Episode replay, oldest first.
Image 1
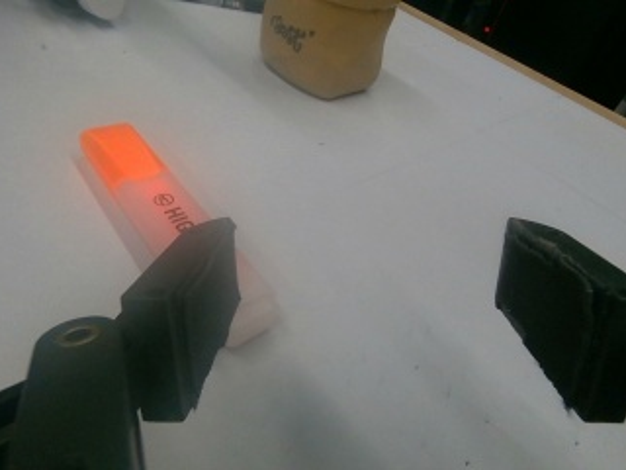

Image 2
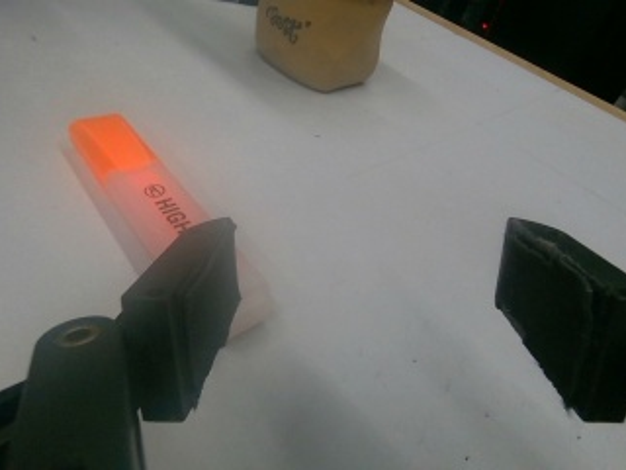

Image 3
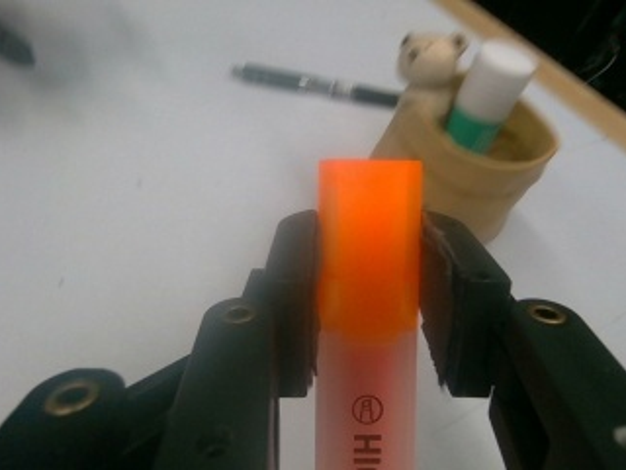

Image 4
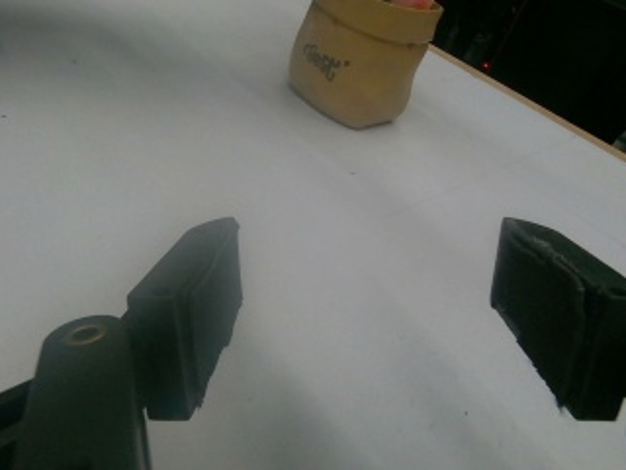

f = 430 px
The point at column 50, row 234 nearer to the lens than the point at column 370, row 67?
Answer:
yep
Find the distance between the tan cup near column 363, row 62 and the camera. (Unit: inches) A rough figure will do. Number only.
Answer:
10
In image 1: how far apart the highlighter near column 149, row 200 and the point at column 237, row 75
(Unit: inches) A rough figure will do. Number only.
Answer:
6
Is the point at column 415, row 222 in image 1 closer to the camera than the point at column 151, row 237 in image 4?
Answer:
nope
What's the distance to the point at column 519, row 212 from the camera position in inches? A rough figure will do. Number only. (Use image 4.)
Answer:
10
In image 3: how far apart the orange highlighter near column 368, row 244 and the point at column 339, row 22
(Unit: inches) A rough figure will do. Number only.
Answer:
15
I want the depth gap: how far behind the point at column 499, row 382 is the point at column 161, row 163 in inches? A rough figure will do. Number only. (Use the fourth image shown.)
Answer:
2
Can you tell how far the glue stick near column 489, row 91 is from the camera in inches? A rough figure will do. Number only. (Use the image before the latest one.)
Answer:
7
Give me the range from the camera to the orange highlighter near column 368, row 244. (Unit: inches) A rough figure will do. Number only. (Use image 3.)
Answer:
3
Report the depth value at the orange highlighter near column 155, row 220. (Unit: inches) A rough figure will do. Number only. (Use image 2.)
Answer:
6
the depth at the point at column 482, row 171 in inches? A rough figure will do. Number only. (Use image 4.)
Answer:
11
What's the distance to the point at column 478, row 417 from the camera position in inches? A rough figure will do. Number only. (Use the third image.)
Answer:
7
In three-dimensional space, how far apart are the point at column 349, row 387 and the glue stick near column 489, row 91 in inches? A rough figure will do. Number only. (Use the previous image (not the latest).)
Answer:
6
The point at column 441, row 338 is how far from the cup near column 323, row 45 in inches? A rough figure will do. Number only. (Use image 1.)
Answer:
7
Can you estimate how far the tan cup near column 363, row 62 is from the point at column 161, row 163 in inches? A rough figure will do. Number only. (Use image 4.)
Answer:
5
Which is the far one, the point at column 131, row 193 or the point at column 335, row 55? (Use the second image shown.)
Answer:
point at column 335, row 55
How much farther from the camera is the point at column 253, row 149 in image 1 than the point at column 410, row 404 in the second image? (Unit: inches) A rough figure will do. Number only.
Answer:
4
